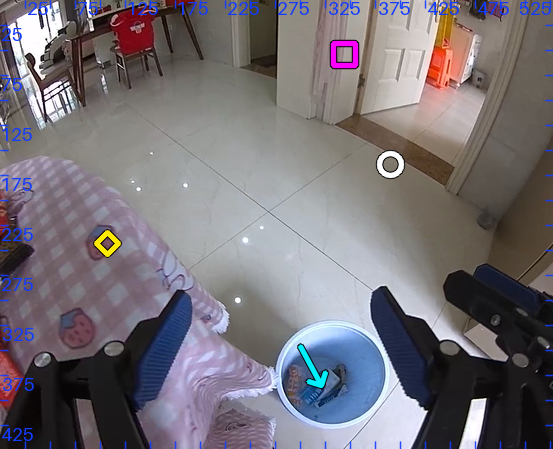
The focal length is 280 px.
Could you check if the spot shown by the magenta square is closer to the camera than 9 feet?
yes
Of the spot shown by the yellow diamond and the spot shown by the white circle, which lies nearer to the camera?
the spot shown by the yellow diamond
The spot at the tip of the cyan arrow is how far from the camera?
about 2.1 feet
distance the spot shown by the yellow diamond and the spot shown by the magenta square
about 5.0 feet
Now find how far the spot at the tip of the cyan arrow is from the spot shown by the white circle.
about 3.8 feet
